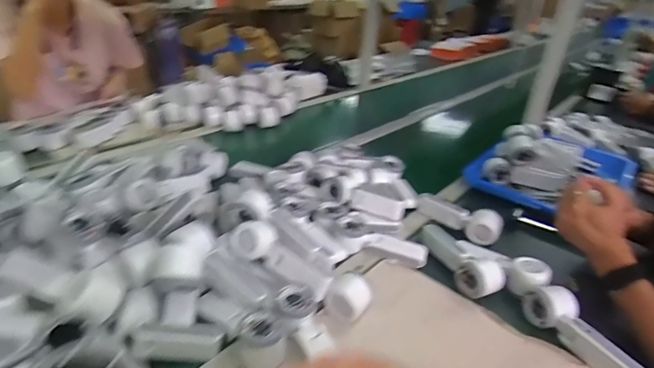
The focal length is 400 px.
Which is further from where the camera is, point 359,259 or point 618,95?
point 618,95

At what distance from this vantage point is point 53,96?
4.174 feet

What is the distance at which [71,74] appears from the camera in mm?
1290

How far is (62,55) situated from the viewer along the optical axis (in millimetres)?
1249

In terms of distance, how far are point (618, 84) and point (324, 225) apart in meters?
2.357

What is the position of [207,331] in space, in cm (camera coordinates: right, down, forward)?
(-15.6, 19.1, 52.4)

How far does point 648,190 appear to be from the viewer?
109.0cm

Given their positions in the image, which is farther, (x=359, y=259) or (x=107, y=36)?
(x=107, y=36)

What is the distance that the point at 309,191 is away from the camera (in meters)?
0.848

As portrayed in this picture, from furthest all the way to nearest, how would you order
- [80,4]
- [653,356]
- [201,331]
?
[80,4] → [653,356] → [201,331]

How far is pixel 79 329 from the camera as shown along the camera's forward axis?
450 mm

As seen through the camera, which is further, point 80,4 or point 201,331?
point 80,4

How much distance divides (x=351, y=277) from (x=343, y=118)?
1.451 metres

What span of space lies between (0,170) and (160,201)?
1.023 ft

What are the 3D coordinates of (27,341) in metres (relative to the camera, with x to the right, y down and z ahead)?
(-0.325, 0.172, 0.439)

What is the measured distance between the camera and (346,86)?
1.726 meters

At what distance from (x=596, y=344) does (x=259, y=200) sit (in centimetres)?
54.1

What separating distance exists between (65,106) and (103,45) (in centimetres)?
23.4

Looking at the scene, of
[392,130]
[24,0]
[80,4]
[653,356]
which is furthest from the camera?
[392,130]

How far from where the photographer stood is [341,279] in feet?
1.944

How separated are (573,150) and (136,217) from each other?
45.39 inches

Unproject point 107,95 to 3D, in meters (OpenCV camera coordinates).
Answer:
(-0.763, -0.307, 1.405)

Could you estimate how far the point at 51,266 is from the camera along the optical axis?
525 millimetres
